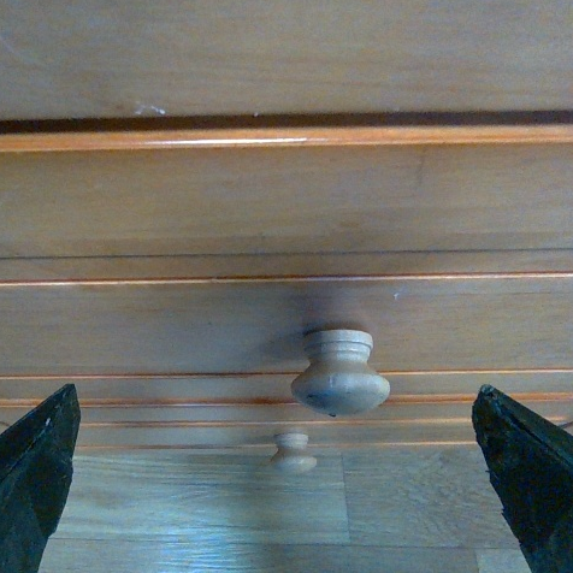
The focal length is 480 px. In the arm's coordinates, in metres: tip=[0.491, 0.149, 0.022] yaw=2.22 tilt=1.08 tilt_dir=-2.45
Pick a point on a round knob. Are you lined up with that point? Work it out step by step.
Round knob: pixel (341, 374)
Going straight down, the gripper lands at: (259, 535)
Gap right in the image: about 0.017 m
Gap up in the image: about 0.006 m
Image right, in the arm's axes = (cos(yaw), sin(yaw)) = (cos(2.22), sin(2.22)) = (-0.605, 0.797)
Image up, in the arm's axes = (-sin(yaw), cos(yaw)) = (-0.797, -0.605)
Move = gap right * image right + gap up * image up = 0.017 * (-0.605, 0.797) + 0.006 * (-0.797, -0.605) = (-0.015, 0.010) m
New position = tip + move = (0.491, 0.149) + (-0.015, 0.010) = (0.476, 0.159) m
Length of the move = sqrt((-0.015)^2 + 0.010^2) = 0.018 m
Lined up (within 0.02 m)? 0.018 < 0.02, so yes
